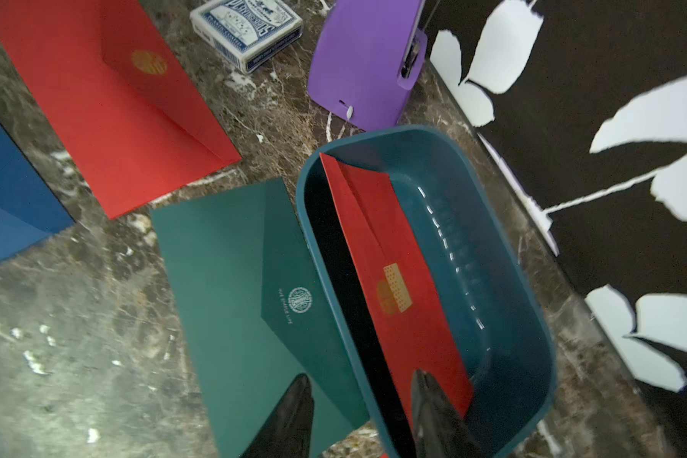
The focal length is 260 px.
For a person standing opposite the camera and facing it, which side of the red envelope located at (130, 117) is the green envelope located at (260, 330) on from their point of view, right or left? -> left
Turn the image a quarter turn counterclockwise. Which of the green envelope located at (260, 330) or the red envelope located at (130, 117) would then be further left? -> the red envelope
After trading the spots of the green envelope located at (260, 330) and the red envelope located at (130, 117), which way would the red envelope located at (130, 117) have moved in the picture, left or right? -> right
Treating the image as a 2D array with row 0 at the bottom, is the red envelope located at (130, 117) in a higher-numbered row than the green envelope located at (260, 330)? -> yes
